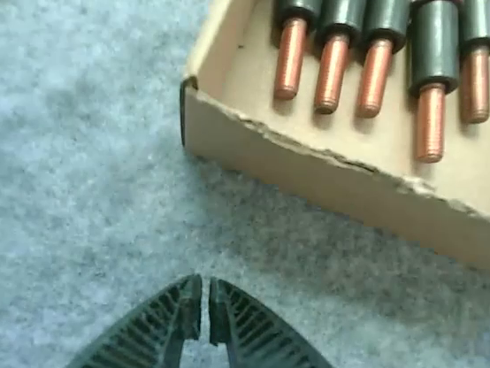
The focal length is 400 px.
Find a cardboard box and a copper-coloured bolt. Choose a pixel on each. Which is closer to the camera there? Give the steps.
Cardboard box: at (352, 165), depth ≈ 10.8 cm
Copper-coloured bolt: at (337, 48), depth ≈ 15.8 cm
Comparison: 10.8 < 15.8
Answer: cardboard box
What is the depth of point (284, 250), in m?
0.15
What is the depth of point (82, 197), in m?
0.14
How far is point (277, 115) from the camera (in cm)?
16.0
